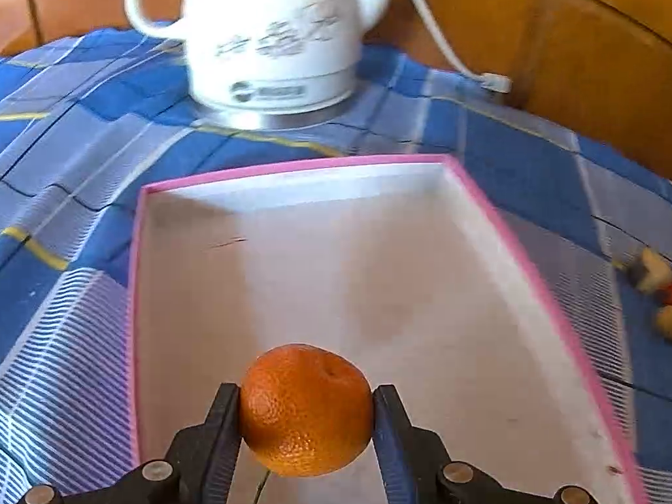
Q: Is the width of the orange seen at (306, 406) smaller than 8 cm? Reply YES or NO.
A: YES
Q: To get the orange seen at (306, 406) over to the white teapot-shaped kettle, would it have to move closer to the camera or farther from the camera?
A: farther
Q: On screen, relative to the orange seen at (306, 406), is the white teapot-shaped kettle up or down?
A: up
